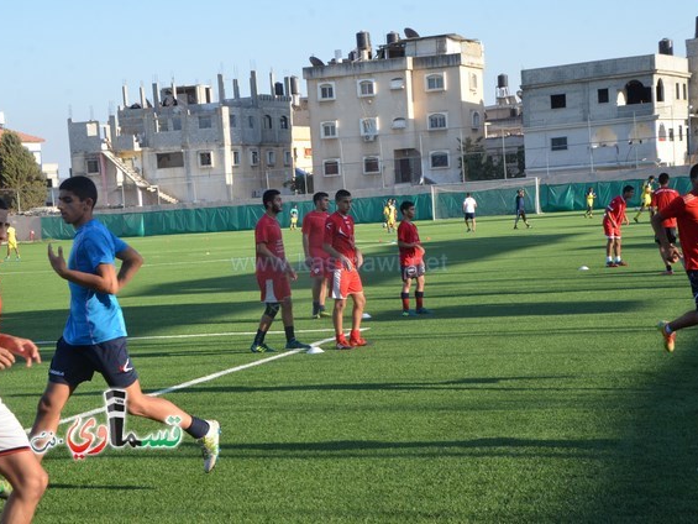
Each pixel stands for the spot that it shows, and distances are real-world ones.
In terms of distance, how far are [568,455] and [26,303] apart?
18478 mm

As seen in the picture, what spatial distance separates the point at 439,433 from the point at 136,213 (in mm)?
62950

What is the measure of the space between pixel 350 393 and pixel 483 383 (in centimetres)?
131

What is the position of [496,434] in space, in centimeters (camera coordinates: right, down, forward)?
(112, 131, 792)

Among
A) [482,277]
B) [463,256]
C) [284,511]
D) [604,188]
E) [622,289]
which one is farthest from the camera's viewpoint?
[604,188]

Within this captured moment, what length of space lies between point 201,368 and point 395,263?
1738cm

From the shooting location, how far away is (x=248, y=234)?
59732 mm

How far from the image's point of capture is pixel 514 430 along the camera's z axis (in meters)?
8.01

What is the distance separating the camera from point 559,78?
74.8 m

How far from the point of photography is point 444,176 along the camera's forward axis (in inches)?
3115

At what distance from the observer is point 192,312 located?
19.5 m

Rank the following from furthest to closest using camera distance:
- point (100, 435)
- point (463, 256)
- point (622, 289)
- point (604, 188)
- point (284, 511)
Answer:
point (604, 188) > point (463, 256) > point (622, 289) > point (100, 435) > point (284, 511)

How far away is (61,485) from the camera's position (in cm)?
715

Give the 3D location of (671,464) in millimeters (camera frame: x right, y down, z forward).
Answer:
(2119, 1328, 6836)

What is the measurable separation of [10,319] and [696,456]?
51.6 feet

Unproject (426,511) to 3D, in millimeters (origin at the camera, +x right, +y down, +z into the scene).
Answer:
(455, 1455, 6067)

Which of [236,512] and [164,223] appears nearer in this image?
[236,512]

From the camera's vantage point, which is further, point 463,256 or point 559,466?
point 463,256

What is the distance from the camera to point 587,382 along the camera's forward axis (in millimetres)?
9872

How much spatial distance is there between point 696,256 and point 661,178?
481 inches

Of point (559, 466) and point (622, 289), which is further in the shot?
point (622, 289)

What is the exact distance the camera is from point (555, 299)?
57.7ft

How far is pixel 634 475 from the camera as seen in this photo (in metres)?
6.63
